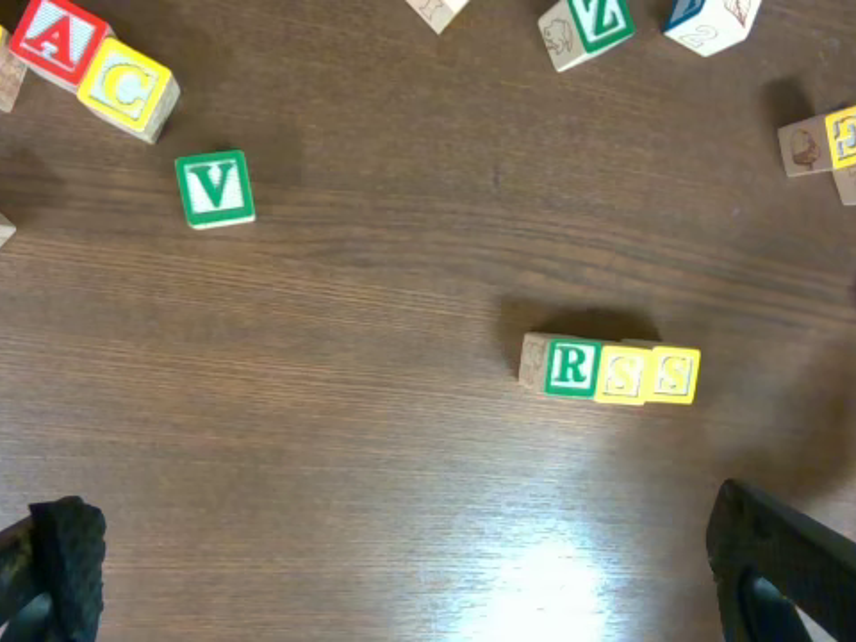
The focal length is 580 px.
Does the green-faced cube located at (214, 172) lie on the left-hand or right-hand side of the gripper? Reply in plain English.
Left, as far as I can tell.

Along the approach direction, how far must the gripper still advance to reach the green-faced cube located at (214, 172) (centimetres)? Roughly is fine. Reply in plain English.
19 centimetres in the pointing direction.

